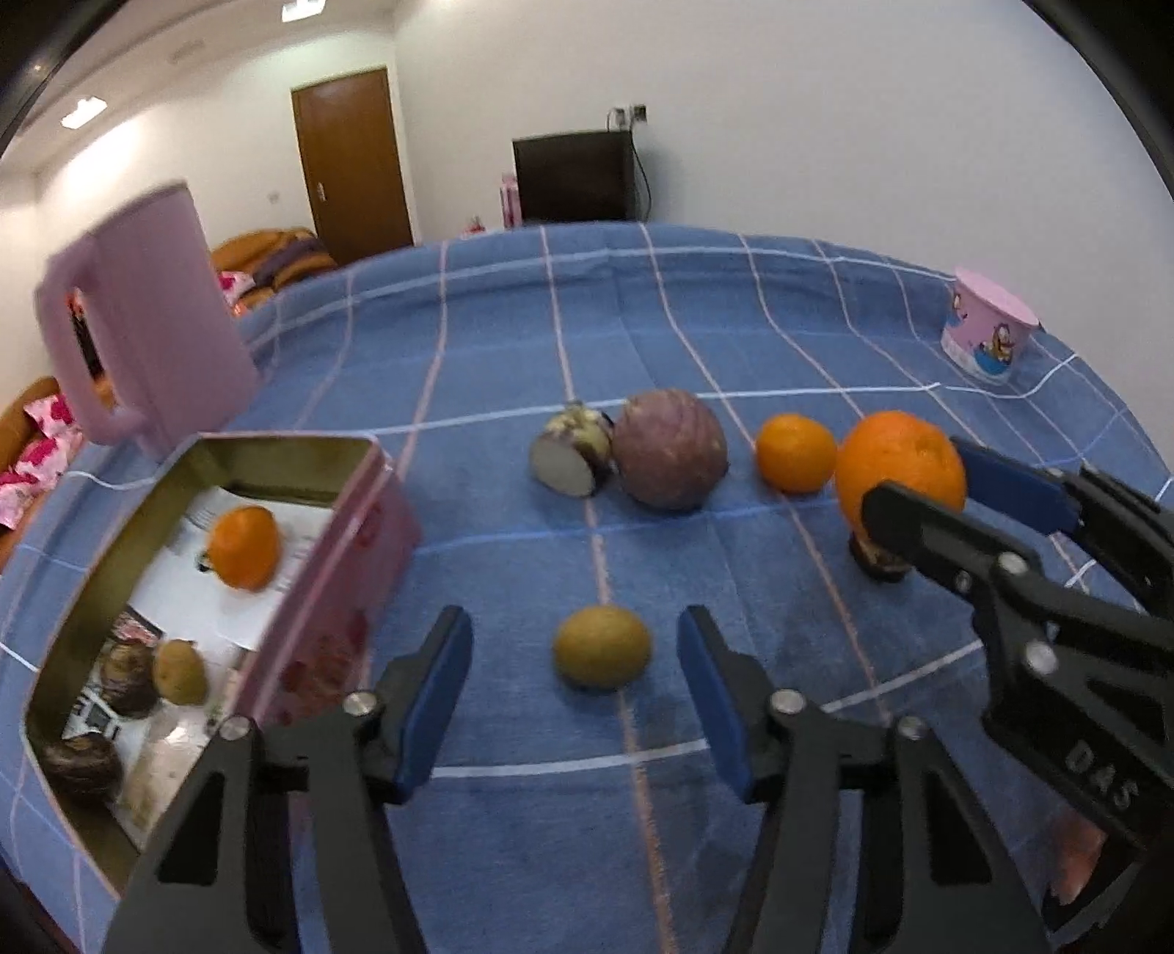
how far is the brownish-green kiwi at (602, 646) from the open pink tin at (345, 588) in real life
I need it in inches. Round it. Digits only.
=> 3
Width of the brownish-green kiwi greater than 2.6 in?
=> No
